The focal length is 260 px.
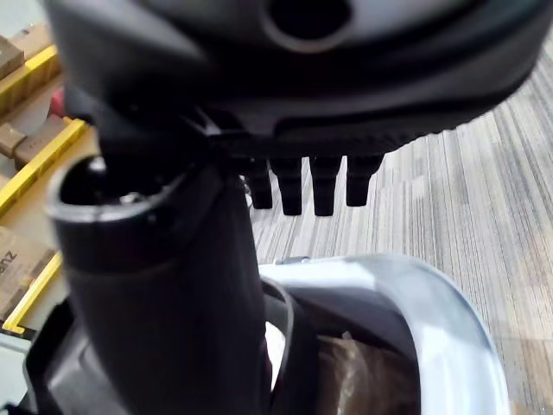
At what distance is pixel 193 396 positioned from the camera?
7.3cm

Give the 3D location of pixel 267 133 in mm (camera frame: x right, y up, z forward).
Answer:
(-3, 19, 61)

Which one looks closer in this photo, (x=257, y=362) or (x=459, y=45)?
(x=459, y=45)

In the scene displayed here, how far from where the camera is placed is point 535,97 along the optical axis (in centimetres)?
69.8

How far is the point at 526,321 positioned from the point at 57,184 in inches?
28.17

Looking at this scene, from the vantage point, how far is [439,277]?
12.7cm

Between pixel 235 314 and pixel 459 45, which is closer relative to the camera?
pixel 459 45

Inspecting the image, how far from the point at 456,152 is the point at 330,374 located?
2.792 feet

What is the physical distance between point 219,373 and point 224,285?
0.092 feet

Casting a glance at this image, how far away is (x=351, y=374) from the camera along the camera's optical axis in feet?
0.474

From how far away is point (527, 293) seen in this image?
1.696 feet

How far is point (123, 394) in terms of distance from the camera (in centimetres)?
6.9

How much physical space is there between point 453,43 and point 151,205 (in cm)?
6.3

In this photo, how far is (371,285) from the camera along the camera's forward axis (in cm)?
14.0

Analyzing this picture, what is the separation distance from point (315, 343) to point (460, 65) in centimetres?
14.2

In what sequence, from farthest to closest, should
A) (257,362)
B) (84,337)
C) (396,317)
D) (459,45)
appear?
(84,337)
(396,317)
(257,362)
(459,45)

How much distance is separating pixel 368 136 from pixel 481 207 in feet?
2.526

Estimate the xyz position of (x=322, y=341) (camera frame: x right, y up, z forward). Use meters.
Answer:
(0.024, -0.074, 0.152)

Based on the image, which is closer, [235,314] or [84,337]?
[235,314]

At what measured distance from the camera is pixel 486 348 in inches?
3.71

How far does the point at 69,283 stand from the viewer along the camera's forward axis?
0.058 m

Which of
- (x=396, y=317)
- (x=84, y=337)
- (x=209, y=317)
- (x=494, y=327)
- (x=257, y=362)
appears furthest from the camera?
(x=494, y=327)

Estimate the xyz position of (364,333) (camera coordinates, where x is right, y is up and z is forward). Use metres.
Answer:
(0.048, -0.070, 0.154)
